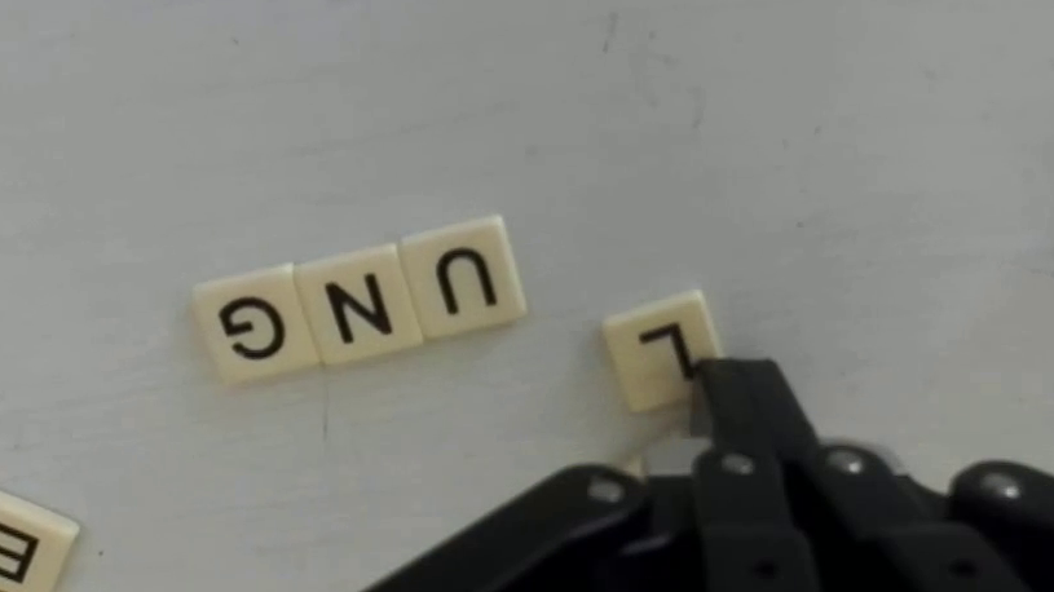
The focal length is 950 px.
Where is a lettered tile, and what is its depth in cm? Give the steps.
Position in the image: (661, 336)
Edge pixels: (614, 369), (715, 336)
Apparent span = √((715 - 614)² + (369 - 336)²) = 106 px
True span ≈ 1.9 cm
Distance = focal length · true span / apparent span = 950 · 1.9 / 106 = 17.0 cm
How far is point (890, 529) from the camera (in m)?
0.107
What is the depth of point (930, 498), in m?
0.126
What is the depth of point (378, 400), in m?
0.176
